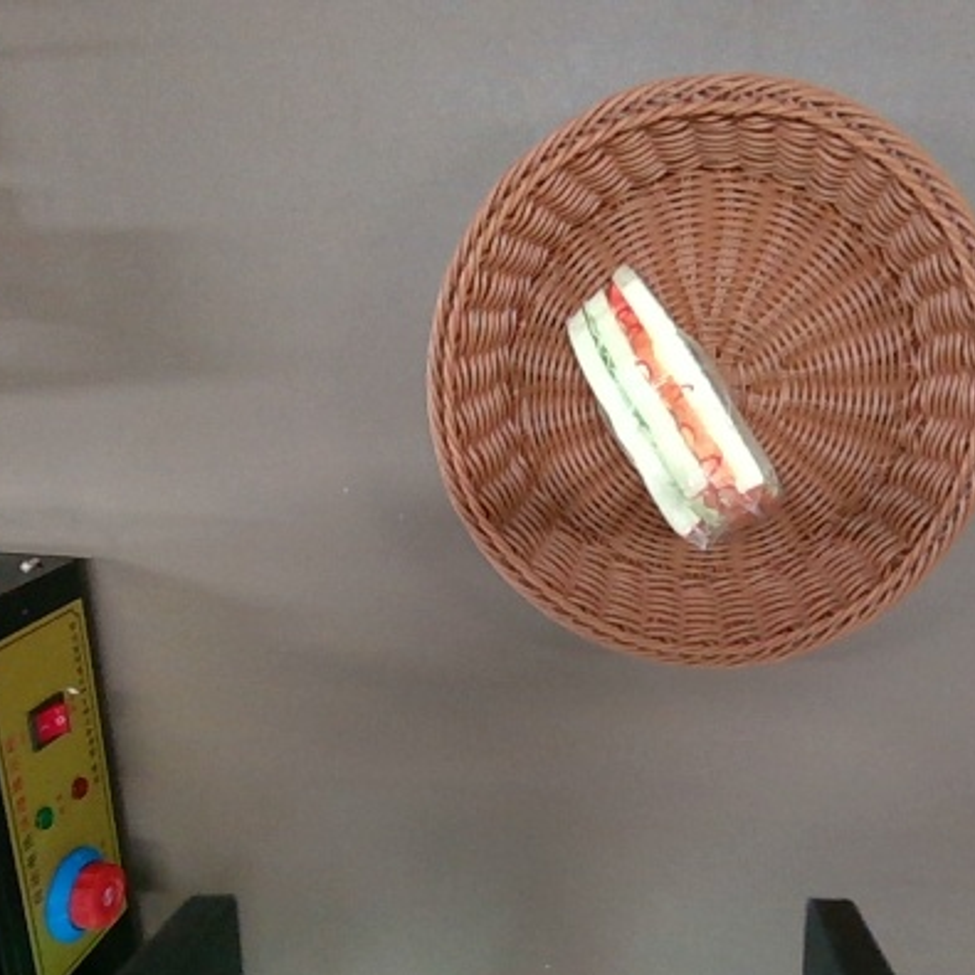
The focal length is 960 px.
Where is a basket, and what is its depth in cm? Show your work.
Pixel: (889, 299)
Endpoints: (719, 77), (719, 665)
Size in pixels = 665 - 77 = 588 px
True size ~ 29.1 cm
Depth = focal length * true size / size in pixels = 960 * 29.1 / 588 = 47.5 cm
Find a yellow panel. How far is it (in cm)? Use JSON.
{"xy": [48, 796], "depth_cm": 57.0}
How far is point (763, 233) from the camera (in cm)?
49.5
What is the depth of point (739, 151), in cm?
47.4
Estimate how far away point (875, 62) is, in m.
0.477
